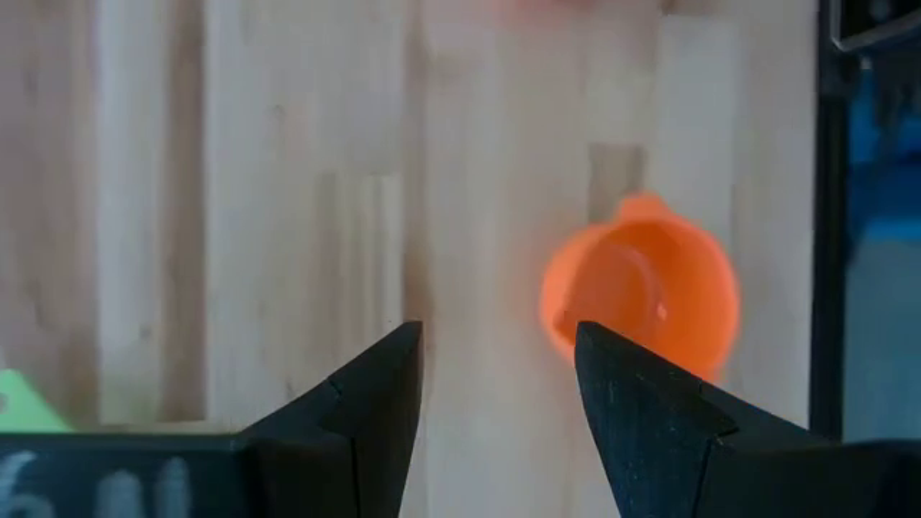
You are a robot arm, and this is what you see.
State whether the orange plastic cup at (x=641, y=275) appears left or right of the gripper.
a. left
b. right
b
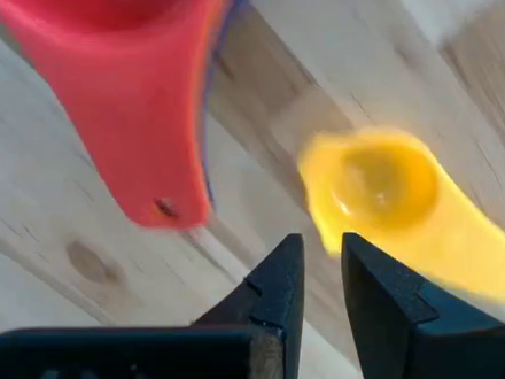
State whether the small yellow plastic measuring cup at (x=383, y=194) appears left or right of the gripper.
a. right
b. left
a
